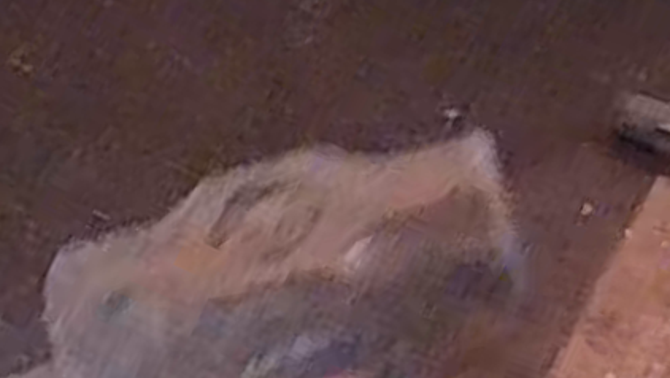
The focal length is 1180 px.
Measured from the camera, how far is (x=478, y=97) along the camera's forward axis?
4.193 ft

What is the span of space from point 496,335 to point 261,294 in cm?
85.7

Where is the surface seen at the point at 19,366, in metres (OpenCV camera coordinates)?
(-0.303, 0.172, 1.170)

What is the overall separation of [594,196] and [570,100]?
0.604 ft

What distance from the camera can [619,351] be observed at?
39.96 inches

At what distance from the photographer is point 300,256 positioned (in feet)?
0.826

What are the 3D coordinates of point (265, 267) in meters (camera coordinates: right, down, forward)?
(-0.015, 0.017, 0.253)

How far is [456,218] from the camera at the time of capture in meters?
0.254

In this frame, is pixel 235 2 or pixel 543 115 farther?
pixel 235 2

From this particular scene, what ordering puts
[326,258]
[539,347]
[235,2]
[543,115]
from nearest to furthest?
[326,258], [539,347], [543,115], [235,2]

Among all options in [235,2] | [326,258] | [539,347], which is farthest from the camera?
[235,2]

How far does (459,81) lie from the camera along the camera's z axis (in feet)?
4.213

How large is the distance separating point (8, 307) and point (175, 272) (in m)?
0.984

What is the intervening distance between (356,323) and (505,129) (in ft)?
3.347

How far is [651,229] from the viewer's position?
3.622 ft

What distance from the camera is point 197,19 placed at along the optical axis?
1.465 metres

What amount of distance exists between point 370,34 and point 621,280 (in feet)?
1.459

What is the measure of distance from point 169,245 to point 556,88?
105.3 centimetres

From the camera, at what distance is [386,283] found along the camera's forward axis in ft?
0.834

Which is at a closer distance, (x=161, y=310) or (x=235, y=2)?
(x=161, y=310)

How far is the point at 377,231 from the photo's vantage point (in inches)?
9.92

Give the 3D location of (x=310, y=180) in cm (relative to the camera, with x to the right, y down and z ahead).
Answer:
(-0.5, -0.2, 26.7)
